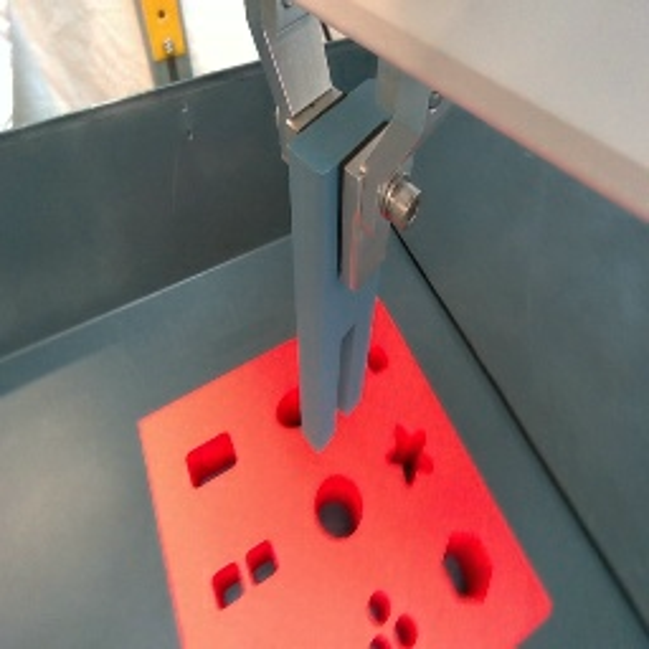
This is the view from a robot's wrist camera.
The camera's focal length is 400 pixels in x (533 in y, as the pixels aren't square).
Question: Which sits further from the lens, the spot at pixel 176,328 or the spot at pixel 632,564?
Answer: The spot at pixel 176,328.

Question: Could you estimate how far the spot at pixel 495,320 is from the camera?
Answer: 395mm.

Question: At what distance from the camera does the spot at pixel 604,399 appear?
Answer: 329mm.

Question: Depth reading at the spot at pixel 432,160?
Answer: 456mm.

